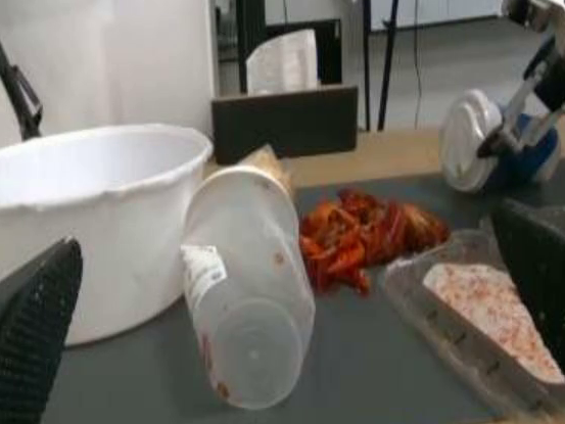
In the actual world, point (136, 149) is how far from point (551, 251), in cm?

47.0 centimeters

Estimate how far from the lens point (198, 21) is. Use cm.

79.0 centimeters

Find the depth of point (417, 98). Use cm.

291.5 centimeters

Depth estimate for point (136, 149), please. Use cm.

52.0 centimeters

I need to know which of point (323, 137) and point (136, 258) is farther from the camera.

point (323, 137)

